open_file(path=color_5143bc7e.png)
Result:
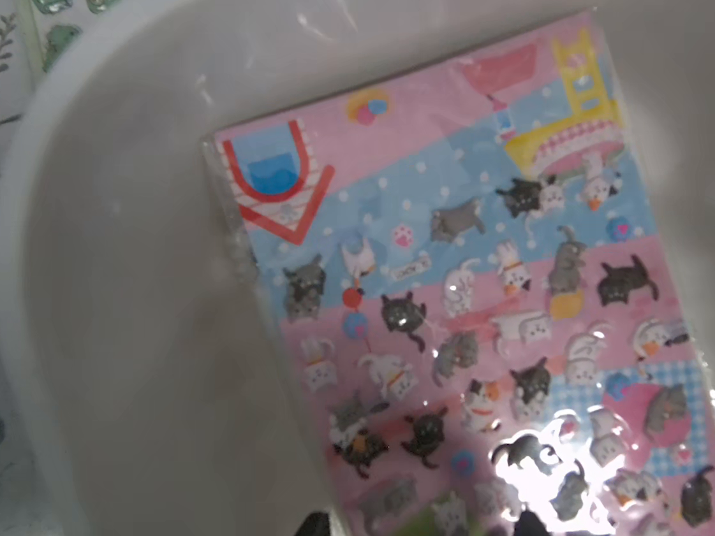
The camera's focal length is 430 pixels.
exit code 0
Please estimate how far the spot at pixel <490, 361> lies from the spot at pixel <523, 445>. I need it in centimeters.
2.1 centimeters

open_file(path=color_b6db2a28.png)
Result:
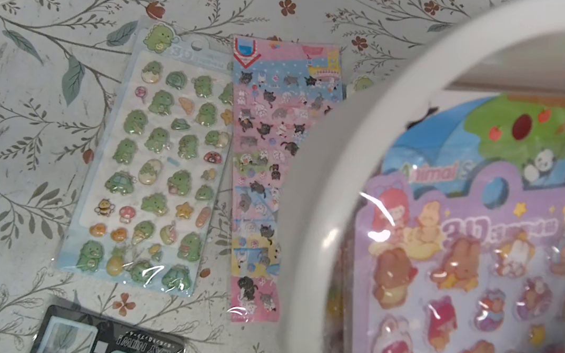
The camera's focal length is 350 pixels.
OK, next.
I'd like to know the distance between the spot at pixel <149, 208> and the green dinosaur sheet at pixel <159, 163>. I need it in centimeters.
3.3 centimeters

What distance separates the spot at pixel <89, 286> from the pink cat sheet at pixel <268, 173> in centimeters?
14.8 centimeters

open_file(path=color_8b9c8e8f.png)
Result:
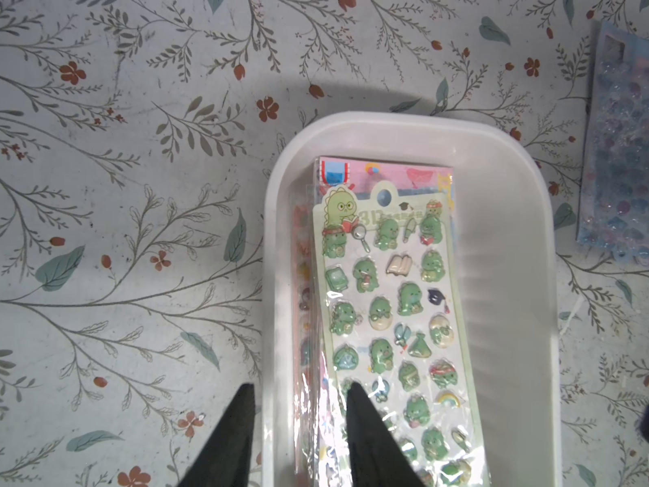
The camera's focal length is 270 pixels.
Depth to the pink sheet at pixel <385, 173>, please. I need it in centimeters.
17.6 centimeters

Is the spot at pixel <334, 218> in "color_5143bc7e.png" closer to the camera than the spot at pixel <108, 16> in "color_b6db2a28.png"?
Yes

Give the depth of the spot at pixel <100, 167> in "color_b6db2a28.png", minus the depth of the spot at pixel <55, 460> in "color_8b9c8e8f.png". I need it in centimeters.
11.6 centimeters

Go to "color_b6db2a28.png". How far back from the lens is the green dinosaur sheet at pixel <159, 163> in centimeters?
27.6 centimeters

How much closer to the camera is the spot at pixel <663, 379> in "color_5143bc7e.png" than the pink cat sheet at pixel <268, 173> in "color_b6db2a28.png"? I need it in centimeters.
19.3 centimeters

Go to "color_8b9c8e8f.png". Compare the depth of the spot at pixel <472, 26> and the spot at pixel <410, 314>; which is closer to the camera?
The spot at pixel <410, 314>

